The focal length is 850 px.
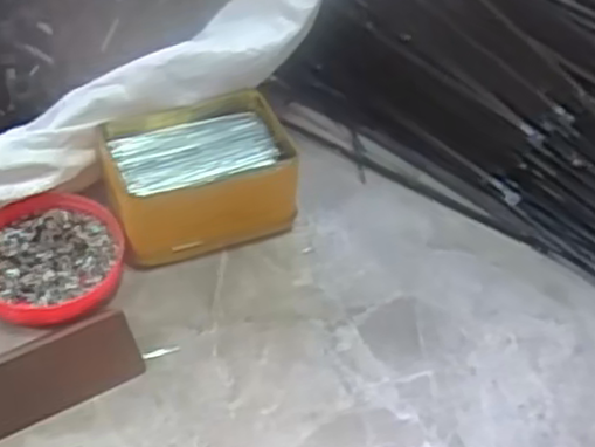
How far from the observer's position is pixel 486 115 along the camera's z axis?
58.2cm

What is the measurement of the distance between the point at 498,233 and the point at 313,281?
12.5 centimetres

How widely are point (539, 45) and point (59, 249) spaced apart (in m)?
0.351

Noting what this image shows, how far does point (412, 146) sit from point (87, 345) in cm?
27.2

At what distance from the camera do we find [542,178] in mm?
551

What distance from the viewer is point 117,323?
0.452 m

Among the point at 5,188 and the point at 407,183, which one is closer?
the point at 5,188

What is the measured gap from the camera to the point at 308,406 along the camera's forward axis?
453 mm

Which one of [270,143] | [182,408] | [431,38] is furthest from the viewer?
[431,38]

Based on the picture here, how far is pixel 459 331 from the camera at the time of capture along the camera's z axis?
49.8 cm

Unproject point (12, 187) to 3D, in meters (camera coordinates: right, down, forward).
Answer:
(-0.172, -0.022, 0.497)

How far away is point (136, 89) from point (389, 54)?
0.194 meters

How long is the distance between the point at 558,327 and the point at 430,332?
72 mm

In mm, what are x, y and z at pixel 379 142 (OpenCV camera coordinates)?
(55, -57, 610)

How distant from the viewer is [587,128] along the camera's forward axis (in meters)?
0.558

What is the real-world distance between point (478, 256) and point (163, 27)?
247 mm

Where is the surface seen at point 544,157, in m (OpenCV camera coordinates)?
(0.150, -0.040, 0.553)

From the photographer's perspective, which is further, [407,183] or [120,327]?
[407,183]

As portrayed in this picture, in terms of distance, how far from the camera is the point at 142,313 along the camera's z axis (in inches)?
19.17

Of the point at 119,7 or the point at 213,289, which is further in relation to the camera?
the point at 119,7

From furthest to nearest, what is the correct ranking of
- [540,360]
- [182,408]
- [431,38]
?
1. [431,38]
2. [540,360]
3. [182,408]

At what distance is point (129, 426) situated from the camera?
1.419ft

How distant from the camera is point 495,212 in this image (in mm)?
559
